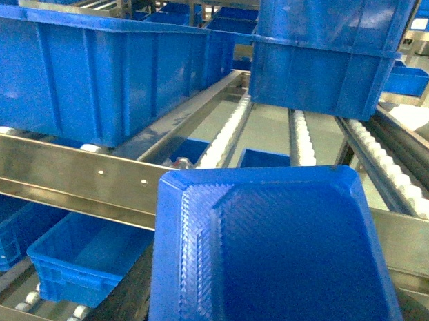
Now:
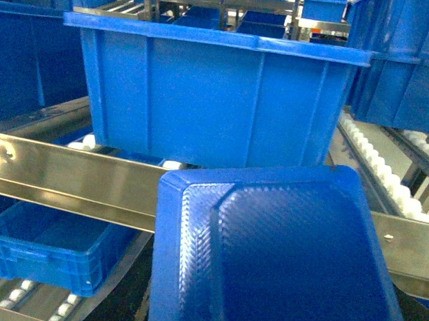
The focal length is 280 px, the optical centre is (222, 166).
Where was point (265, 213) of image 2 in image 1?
moved
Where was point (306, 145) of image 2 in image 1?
[94, 105]
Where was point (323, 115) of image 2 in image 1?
[98, 78]
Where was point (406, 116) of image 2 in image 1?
[295, 97]
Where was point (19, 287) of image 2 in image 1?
out of view
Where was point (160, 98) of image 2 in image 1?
out of view
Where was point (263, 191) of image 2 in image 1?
moved
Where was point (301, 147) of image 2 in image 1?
[92, 108]
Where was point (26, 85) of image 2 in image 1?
out of view
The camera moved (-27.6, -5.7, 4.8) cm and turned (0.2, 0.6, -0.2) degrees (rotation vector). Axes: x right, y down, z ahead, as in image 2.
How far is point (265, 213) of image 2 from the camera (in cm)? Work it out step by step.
In image 1: it moved, so can't triangulate
Depth by eye ~ 6.9 cm
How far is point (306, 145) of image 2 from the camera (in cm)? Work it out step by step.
In image 1: (94, 105)
Lens distortion: small
Corrected for the turn = (94, 105) rotated by (-0.2, -0.6, 0.2) degrees = (91, 105)
Shift in x = 91 - 306 = -215 px
Pixels from centre = 91 - 222 = -131 px
Depth = (focal length * move right - pixels from centre * move ahead) / shift = (280 * (-27.6) - (-131) * 4.8) / (-215) = (-7728 - (-628.8)) / (-215) = -7099.2 / (-215) = 33.0 cm
